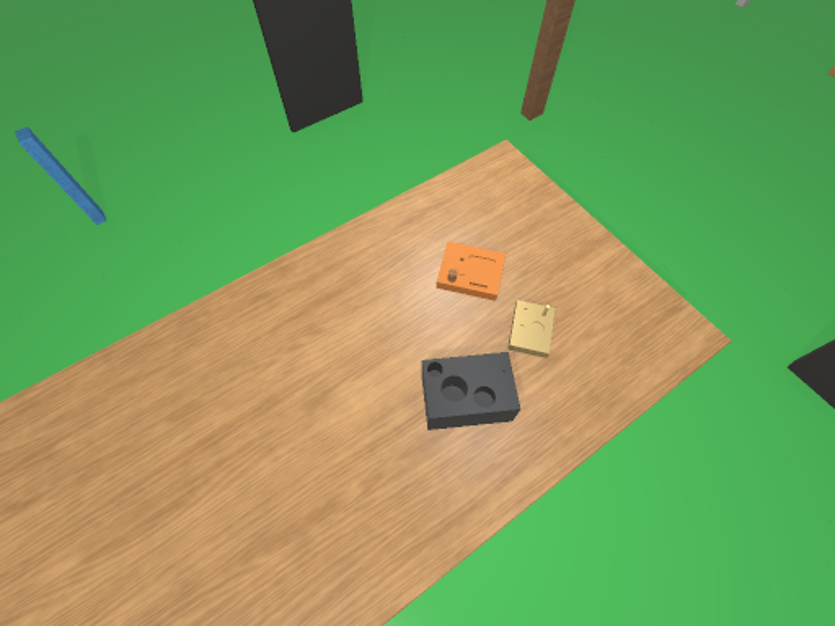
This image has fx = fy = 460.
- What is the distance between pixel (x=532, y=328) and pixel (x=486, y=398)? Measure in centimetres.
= 18.2
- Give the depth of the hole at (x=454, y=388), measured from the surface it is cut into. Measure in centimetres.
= 5.2
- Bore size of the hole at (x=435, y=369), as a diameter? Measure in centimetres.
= 2.7
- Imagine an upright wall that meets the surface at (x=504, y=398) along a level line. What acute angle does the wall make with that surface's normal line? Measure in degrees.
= 1
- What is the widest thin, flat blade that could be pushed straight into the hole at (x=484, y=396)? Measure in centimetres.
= 3.7
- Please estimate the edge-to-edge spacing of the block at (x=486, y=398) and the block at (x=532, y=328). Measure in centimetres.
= 4.0
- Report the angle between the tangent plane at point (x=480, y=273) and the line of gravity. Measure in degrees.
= 89
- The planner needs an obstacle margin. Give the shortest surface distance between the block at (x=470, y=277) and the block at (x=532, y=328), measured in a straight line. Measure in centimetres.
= 3.9
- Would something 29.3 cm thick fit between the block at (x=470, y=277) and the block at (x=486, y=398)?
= no
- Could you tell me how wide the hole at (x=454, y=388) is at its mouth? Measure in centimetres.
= 4.6
